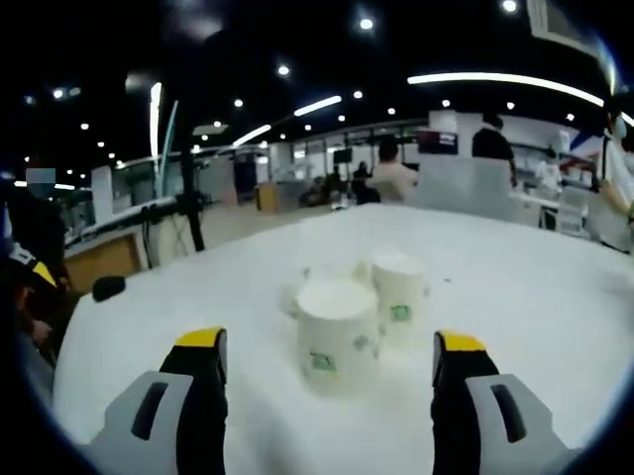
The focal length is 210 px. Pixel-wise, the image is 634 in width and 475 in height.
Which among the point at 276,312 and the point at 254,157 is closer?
the point at 276,312

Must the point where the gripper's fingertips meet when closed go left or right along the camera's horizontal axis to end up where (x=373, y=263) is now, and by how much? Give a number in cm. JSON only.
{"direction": "right", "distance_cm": 2.8}

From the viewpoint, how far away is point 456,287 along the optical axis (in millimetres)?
261

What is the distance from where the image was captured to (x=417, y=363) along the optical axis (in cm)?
15.2

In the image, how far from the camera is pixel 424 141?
237.2 cm

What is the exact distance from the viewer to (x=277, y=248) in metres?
0.472

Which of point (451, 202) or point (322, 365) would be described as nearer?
point (322, 365)

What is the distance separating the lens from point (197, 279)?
33.1 centimetres

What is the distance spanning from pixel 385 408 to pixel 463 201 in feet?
2.883

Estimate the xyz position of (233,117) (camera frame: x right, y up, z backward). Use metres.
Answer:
(-2.314, 3.057, -4.144)

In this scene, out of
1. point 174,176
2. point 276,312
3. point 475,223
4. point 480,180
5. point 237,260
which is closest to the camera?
point 276,312

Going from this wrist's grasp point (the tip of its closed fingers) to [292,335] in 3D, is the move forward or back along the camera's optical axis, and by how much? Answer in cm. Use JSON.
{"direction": "forward", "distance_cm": 7.6}

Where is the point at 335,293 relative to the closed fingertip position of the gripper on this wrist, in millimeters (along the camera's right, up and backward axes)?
(-6, 21, -7)

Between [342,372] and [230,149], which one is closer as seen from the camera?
[342,372]

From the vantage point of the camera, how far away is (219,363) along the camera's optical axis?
7.1 centimetres

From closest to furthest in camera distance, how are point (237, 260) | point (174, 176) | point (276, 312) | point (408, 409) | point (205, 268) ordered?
point (408, 409), point (276, 312), point (205, 268), point (237, 260), point (174, 176)

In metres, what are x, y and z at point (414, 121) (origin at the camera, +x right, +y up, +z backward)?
(2.220, 3.059, -4.389)

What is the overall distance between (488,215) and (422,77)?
314.1 cm

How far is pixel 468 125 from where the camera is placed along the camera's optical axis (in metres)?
3.444

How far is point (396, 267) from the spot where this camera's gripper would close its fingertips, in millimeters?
67

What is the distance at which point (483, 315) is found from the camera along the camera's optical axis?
0.631 ft

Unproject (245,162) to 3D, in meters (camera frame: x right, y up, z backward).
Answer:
(-2.275, 2.177, -5.231)

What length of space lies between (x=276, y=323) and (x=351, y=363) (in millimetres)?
128

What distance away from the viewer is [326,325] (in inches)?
4.50

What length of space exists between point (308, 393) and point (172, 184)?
6517 millimetres

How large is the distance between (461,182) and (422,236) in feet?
1.562

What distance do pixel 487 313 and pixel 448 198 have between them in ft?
2.423
